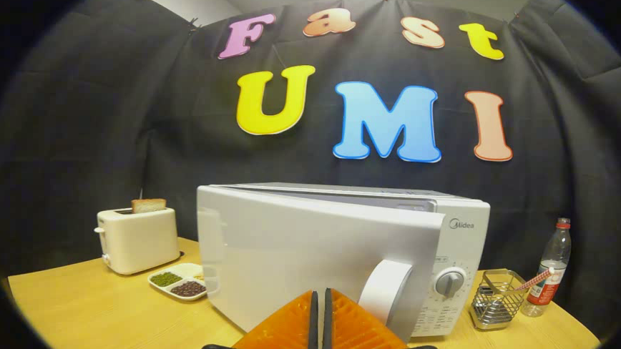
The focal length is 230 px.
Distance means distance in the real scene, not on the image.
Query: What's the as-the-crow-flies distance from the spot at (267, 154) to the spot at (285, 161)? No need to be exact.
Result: The spot at (267, 154) and the spot at (285, 161) sit about 7 centimeters from each other.
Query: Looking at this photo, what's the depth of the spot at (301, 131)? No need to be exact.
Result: The depth of the spot at (301, 131) is 75 centimeters.
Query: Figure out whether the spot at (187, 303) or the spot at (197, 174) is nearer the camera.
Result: For the spot at (197, 174) versus the spot at (187, 303), closer to the camera is the spot at (187, 303).
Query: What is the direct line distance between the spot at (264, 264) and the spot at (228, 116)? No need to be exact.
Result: From the spot at (264, 264) to the spot at (228, 116) it is 78 centimeters.
